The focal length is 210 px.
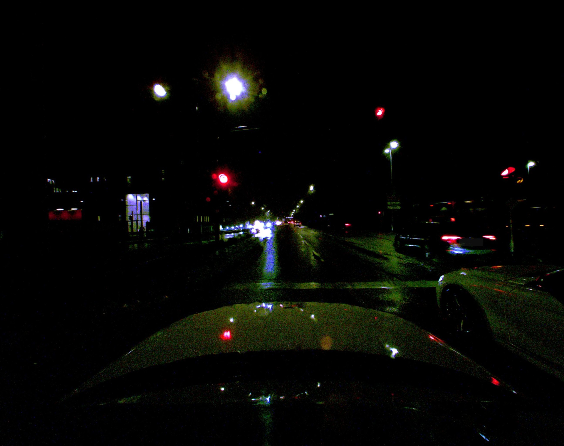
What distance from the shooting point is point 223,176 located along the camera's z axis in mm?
8904

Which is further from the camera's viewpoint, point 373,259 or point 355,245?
point 355,245

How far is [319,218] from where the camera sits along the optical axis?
52942 mm

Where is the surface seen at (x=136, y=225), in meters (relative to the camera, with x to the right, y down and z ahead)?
(-24.45, 0.52, 34.56)

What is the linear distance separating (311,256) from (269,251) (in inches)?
103

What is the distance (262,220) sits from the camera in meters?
42.2

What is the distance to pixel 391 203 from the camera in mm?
25650

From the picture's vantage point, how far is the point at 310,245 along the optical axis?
44.6 feet

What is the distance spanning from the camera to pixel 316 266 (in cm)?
726

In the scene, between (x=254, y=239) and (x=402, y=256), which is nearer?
(x=402, y=256)

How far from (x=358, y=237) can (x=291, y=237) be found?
606 cm

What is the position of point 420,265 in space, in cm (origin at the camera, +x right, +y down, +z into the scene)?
(455, 146, 715)

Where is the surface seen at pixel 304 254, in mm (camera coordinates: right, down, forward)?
(900, 1541, 10028)

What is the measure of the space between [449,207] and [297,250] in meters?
16.5

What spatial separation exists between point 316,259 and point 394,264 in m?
2.83

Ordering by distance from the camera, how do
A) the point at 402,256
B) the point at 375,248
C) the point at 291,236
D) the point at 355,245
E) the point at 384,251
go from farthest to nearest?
1. the point at 291,236
2. the point at 355,245
3. the point at 375,248
4. the point at 384,251
5. the point at 402,256

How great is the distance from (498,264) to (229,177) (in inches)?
325

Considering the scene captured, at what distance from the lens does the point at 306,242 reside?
1530cm

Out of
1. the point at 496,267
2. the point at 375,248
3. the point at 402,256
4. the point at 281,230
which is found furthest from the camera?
the point at 281,230

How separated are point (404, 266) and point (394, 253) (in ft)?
8.92

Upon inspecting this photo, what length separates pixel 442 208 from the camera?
20.1 meters

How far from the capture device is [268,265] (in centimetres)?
757

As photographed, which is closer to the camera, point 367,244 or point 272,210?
point 367,244
